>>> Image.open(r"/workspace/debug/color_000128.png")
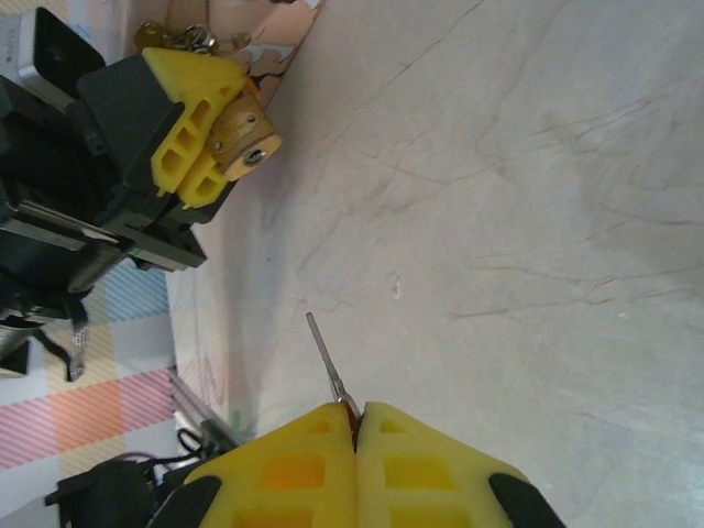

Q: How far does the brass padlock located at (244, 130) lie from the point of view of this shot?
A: 18.1 centimetres
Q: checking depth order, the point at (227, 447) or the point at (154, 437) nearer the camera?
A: the point at (227, 447)
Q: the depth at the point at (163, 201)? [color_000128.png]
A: 18.4 centimetres
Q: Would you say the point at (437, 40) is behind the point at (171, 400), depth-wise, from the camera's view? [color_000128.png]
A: no
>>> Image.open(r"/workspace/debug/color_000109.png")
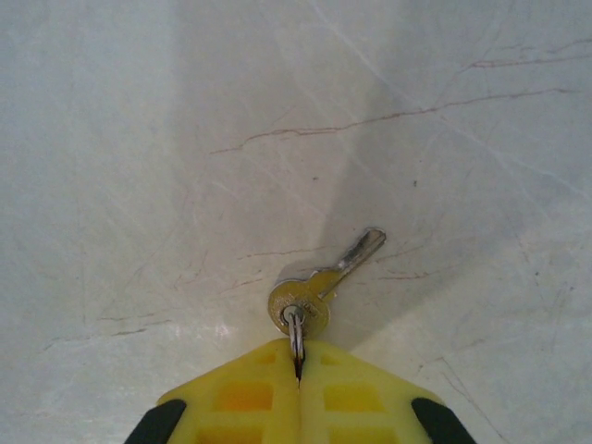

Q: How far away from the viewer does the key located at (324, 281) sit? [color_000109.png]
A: 8.6 centimetres
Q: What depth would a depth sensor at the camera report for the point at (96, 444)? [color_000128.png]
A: 63.9 centimetres
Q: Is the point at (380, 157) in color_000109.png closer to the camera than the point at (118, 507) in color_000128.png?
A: yes
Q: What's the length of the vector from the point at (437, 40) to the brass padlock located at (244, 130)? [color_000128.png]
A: 8.4 centimetres
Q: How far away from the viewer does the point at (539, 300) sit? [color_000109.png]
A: 8.3 centimetres
